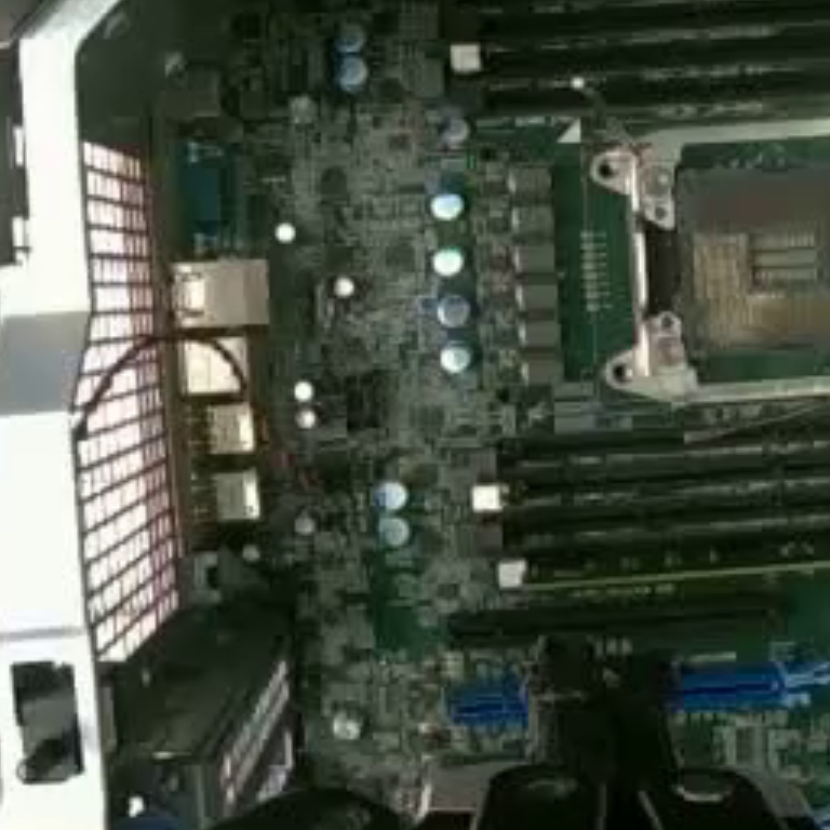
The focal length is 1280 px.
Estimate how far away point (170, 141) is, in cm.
33.2
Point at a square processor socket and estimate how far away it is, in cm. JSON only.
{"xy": [782, 241], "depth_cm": 35.1}
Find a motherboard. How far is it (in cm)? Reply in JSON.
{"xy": [770, 312], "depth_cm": 35.2}
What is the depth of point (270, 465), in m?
0.351
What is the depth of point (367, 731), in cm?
35.5
